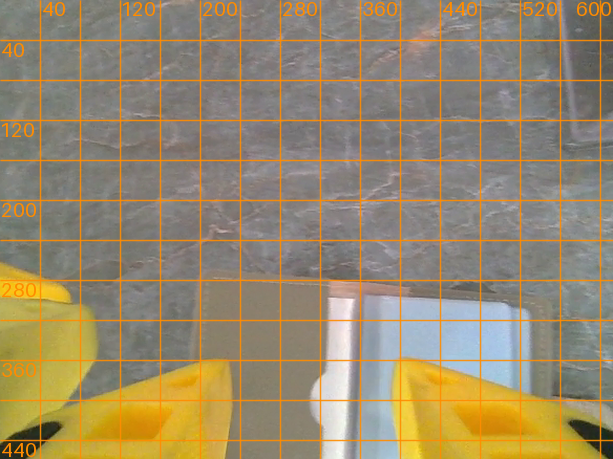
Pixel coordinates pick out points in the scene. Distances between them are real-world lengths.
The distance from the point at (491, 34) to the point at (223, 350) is 7.6 inches.
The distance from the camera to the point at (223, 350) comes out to 6.5 inches.
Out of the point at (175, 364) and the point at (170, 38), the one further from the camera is the point at (170, 38).
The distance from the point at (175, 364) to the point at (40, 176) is 7.1 inches.
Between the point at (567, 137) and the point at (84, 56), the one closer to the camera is the point at (567, 137).
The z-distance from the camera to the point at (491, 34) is 7.7 inches.
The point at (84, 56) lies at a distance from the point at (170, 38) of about 3.1 inches.
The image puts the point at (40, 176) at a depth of 11.8 inches.
